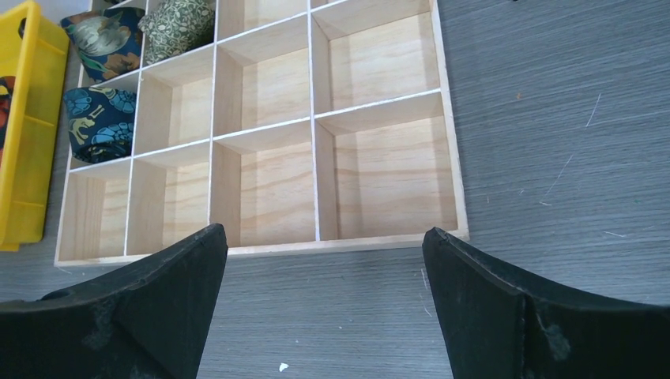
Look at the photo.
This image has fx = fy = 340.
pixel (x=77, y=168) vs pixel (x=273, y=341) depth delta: 8.3 centimeters
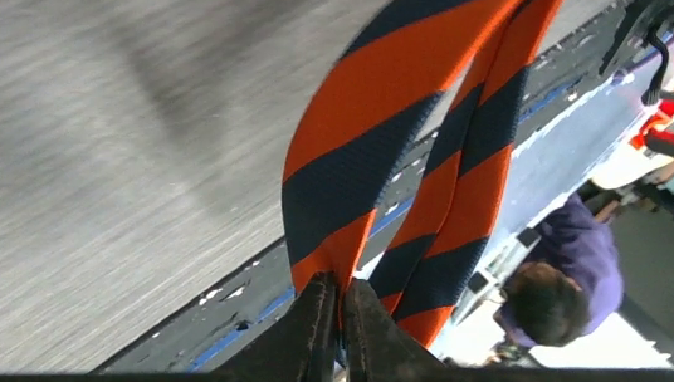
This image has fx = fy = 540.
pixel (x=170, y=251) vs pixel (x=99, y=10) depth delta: 8.4 centimeters
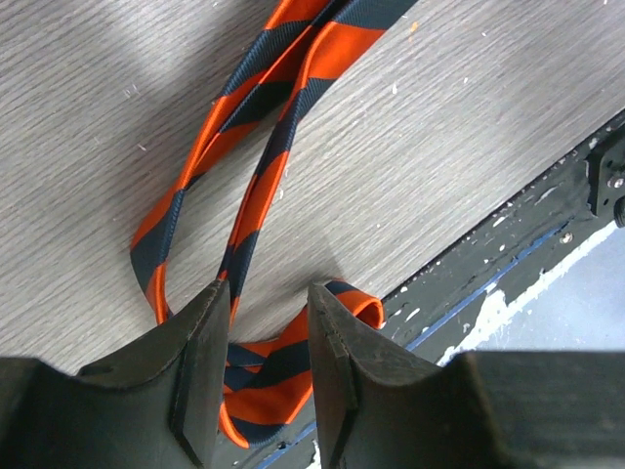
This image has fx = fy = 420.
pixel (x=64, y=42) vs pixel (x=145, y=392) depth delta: 8.6 centimeters
